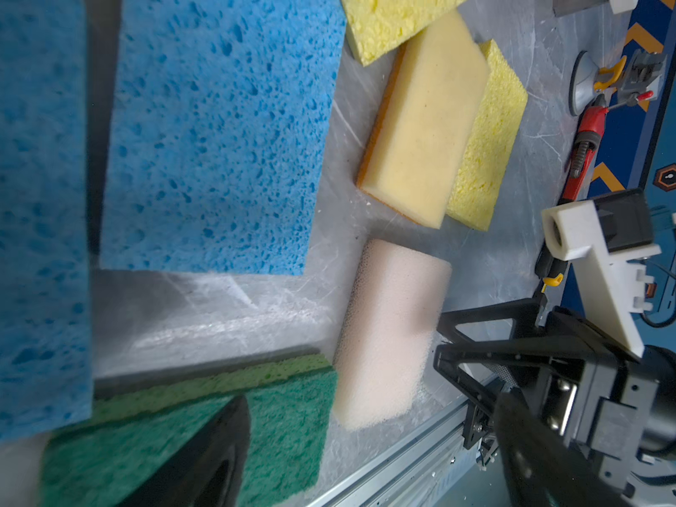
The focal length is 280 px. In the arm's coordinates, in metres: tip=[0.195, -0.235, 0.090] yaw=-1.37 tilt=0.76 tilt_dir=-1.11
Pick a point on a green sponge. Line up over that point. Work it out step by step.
Green sponge: pixel (105, 455)
Spot straight below the gripper: (266, 318)
Error right in the picture ≈ -0.067 m
Error up in the picture ≈ -0.017 m
Picture right, in the arm's axes = (cos(yaw), sin(yaw)) = (cos(-1.37), sin(-1.37)) = (0.199, -0.980)
Picture up, in the arm's axes = (-sin(yaw), cos(yaw)) = (0.980, 0.199)
Move = error right × picture right + error up × picture up = -0.067 × (0.199, -0.980) + (-0.017) × (0.980, 0.199) = (-0.030, 0.062) m
Target = tip + move = (0.195, -0.235) + (-0.030, 0.062) = (0.165, -0.173) m
Length of the move = √((-0.030)² + 0.062²) = 0.069 m
Lined up before the move (within 0.02 m)? 0.069 ≥ 0.02, so no
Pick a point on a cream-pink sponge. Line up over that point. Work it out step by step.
Cream-pink sponge: pixel (401, 280)
Spot straight below the gripper: (266, 318)
Error right in the picture ≈ 0.079 m
Error up in the picture ≈ 0.005 m
Picture right, in the arm's axes = (cos(yaw), sin(yaw)) = (cos(-1.37), sin(-1.37)) = (0.199, -0.980)
Picture up, in the arm's axes = (-sin(yaw), cos(yaw)) = (0.980, 0.199)
Move = error right × picture right + error up × picture up = 0.079 × (0.199, -0.980) + 0.005 × (0.980, 0.199) = (0.021, -0.076) m
Target = tip + move = (0.195, -0.235) + (0.021, -0.076) = (0.216, -0.311) m
Length of the move = √(0.021² + (-0.076)²) = 0.079 m
Lined up before the move (within 0.02 m)? 0.079 ≥ 0.02, so no
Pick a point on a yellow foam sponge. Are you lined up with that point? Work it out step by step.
Yellow foam sponge: pixel (491, 140)
Spot straight below the gripper: (266, 318)
Error right in the picture ≈ 0.193 m
Error up in the picture ≈ 0.090 m
Picture right, in the arm's axes = (cos(yaw), sin(yaw)) = (cos(-1.37), sin(-1.37)) = (0.199, -0.980)
Picture up, in the arm's axes = (-sin(yaw), cos(yaw)) = (0.980, 0.199)
Move = error right × picture right + error up × picture up = 0.193 × (0.199, -0.980) + 0.090 × (0.980, 0.199) = (0.127, -0.171) m
Target = tip + move = (0.195, -0.235) + (0.127, -0.171) = (0.322, -0.406) m
Length of the move = √(0.127² + (-0.171)²) = 0.213 m
Lined up (within 0.02 m)? 0.213 ≥ 0.02, so no
